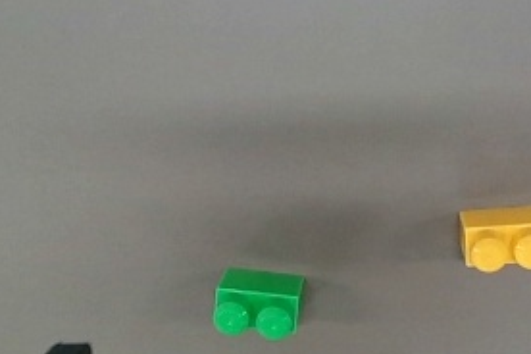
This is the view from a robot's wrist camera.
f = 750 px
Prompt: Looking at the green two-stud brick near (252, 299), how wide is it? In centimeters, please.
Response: 4.3 cm

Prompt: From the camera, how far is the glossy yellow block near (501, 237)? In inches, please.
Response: 21.4 in

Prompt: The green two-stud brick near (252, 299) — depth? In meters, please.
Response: 0.555 m

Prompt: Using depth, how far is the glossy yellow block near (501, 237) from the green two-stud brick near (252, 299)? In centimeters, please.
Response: 18.9 cm

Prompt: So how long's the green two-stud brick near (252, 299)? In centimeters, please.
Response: 6.3 cm

